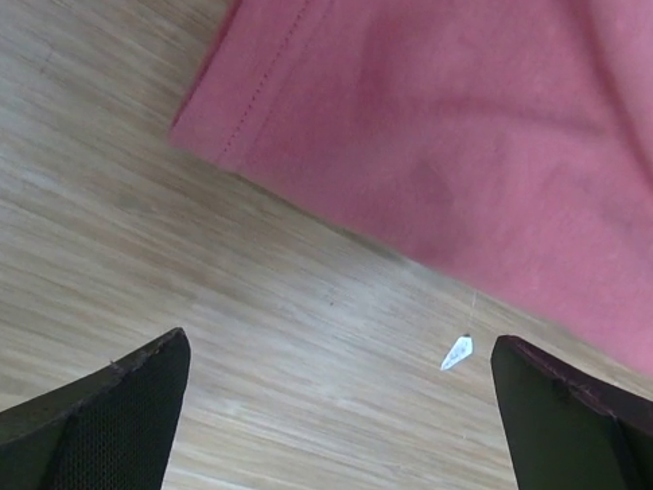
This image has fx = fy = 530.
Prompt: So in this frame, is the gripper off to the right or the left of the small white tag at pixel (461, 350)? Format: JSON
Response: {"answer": "left"}

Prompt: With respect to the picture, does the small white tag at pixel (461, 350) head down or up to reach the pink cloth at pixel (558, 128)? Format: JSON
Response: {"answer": "up"}

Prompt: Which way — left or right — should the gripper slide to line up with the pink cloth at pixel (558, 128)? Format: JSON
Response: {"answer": "right"}

